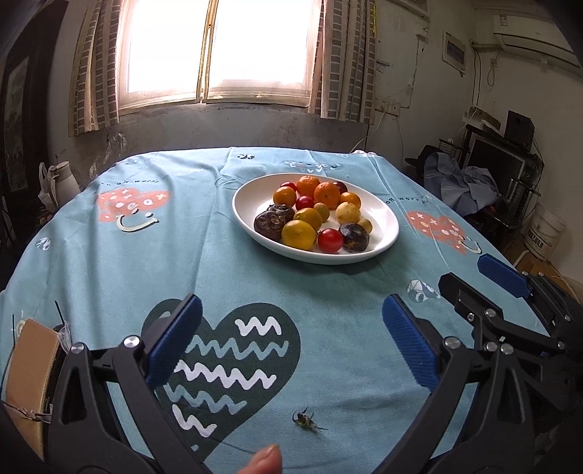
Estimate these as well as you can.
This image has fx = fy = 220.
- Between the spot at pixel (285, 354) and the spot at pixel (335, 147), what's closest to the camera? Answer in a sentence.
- Pretty sure it's the spot at pixel (285, 354).
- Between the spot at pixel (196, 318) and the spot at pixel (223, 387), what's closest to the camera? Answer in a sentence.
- Pretty sure it's the spot at pixel (196, 318).
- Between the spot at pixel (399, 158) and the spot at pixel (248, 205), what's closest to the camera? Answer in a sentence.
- Pretty sure it's the spot at pixel (248, 205).
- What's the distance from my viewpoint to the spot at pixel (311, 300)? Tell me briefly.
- Around 22.5 cm.
